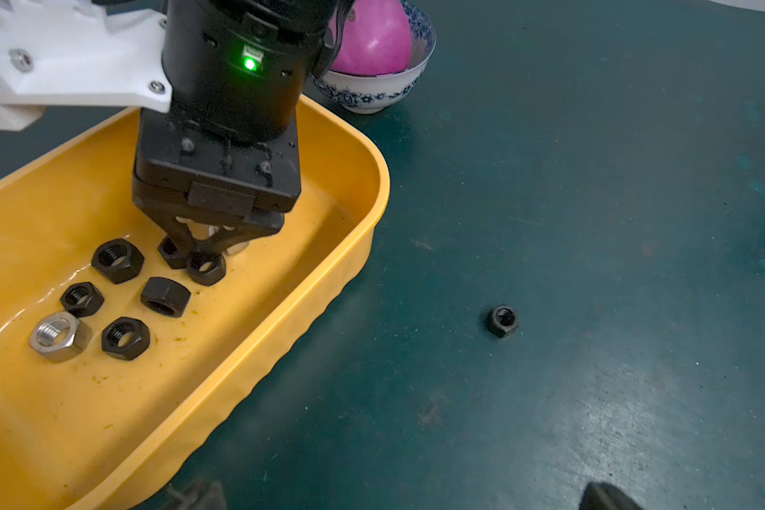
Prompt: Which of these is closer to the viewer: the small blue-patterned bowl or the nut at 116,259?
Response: nut

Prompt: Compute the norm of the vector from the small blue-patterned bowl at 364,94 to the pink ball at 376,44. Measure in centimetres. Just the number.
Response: 3.2

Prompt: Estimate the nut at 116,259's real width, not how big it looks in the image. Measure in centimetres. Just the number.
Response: 2.9

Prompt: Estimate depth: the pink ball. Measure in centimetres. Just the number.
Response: 27.3

